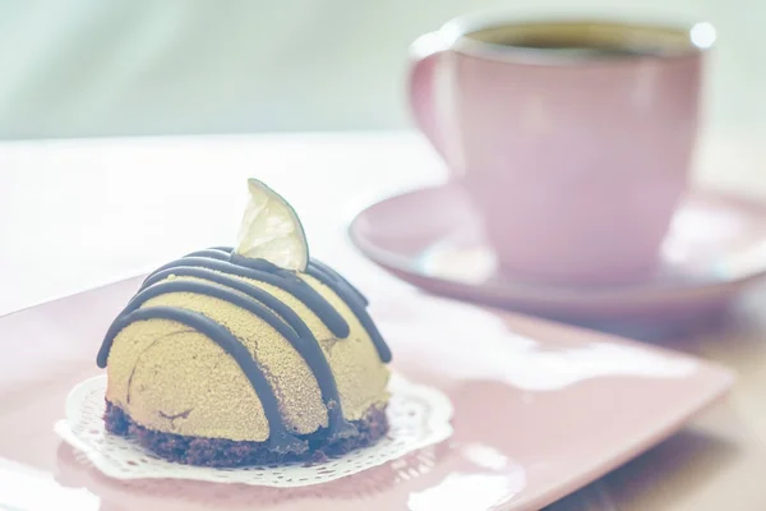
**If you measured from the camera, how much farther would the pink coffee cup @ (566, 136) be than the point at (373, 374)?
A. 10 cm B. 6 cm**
A.

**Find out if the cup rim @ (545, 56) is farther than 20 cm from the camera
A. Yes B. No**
A.

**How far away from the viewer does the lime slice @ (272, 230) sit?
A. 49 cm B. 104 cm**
A.

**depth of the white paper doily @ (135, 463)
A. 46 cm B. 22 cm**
A.

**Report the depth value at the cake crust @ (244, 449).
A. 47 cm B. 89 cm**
A.

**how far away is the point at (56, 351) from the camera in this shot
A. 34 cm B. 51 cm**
B.

